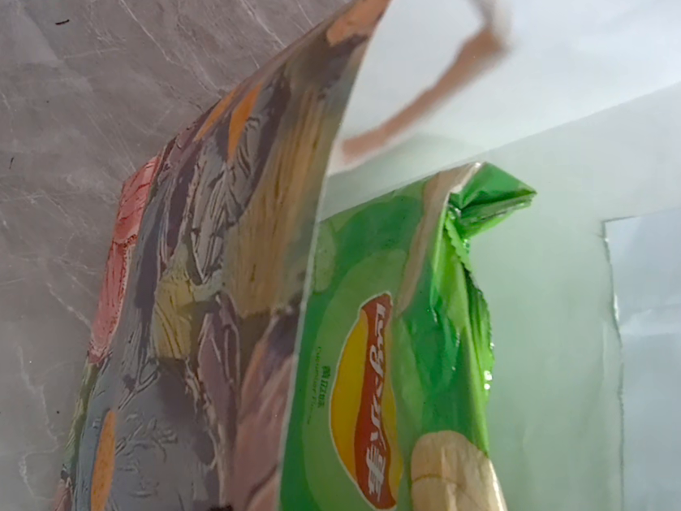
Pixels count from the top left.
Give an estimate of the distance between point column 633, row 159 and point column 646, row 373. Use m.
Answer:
0.075 m
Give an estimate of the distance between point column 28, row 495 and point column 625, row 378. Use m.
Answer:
0.305 m
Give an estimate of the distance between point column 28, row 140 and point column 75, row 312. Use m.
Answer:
0.132 m
